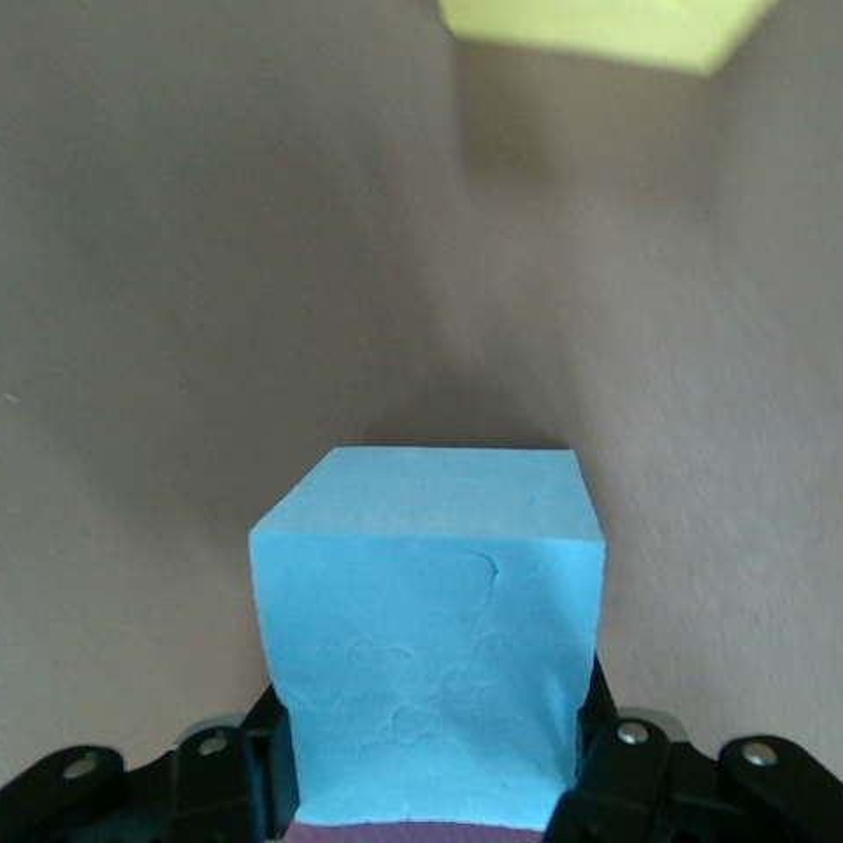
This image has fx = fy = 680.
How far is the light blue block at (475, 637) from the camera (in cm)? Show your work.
Physical size ≈ 5.8 cm
Opposite edges: (262, 634), (594, 640)
Apparent size = √((594 − 262)² + (640 − 634)²) = 332 px
Distance from the camera = focal length × physical size / apparent size = 680 × 5.8 / 332 = 11.9 cm
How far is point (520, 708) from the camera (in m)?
0.120
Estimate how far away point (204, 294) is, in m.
0.176
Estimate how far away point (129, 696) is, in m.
0.198
